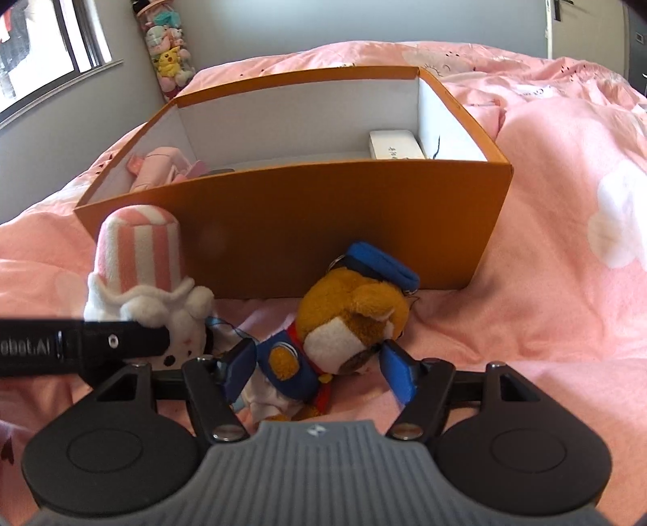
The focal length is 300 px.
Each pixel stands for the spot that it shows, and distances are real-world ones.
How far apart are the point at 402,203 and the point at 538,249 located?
0.468 feet

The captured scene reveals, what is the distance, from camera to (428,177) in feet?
0.46

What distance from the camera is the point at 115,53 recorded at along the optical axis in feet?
3.98

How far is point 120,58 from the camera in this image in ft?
4.13

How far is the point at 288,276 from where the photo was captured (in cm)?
21.1

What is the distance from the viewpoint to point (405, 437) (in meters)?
0.06

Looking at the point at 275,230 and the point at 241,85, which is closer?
the point at 275,230

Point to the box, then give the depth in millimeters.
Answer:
(324, 227), 173 millimeters

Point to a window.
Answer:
(41, 49)

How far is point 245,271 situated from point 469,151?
0.589 ft

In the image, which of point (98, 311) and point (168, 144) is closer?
point (98, 311)

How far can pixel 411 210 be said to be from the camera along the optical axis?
0.16m

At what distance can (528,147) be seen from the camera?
0.24 meters

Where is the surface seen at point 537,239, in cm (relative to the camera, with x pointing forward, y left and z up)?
(20.5, -18.6, 2.7)

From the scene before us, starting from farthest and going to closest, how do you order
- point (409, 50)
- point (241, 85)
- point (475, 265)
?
point (409, 50), point (241, 85), point (475, 265)

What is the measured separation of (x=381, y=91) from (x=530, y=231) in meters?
0.22

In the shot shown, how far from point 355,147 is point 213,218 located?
0.830 ft

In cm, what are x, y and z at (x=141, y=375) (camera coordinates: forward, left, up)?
(7.6, 5.0, -3.0)

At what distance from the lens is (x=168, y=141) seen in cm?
30.2
